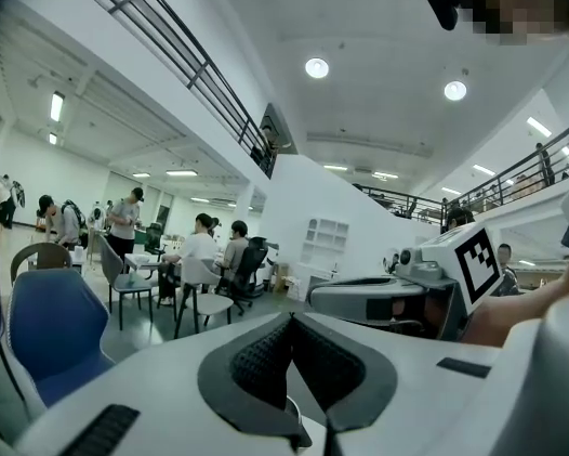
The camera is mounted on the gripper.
The range from the camera to pixel (339, 253) is 13 ft.
Pixel (356, 194) sits 14 ft from the camera.
Measured from the camera, the closer of pixel (302, 127) and pixel (234, 287) is pixel (234, 287).
A straight line from pixel (234, 287) to pixel (276, 276) would be 5 ft long.
The distance from the camera to pixel (344, 147) is 22 ft.
